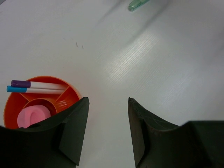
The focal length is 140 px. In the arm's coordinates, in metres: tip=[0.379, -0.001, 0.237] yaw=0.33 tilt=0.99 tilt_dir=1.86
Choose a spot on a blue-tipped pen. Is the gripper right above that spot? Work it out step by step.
Blue-tipped pen: pixel (31, 90)
Going straight down, the gripper lands at: (105, 100)
Gap right in the picture ≈ -0.147 m
Gap up in the picture ≈ 0.022 m
Picture right, in the arm's axes = (cos(yaw), sin(yaw)) = (cos(0.33), sin(0.33)) = (0.946, 0.324)
Picture up, in the arm's axes = (-sin(yaw), cos(yaw)) = (-0.324, 0.946)
Move = gap right · picture right + gap up · picture up = -0.147 · (0.946, 0.324) + 0.022 · (-0.324, 0.946) = (-0.146, -0.027) m
Target = tip + move = (0.379, -0.001) + (-0.146, -0.027) = (0.233, -0.028) m
Length of the move = √((-0.146)² + (-0.027)²) = 0.148 m
Lined up (within 0.02 m)? 0.148 ≥ 0.02, so no
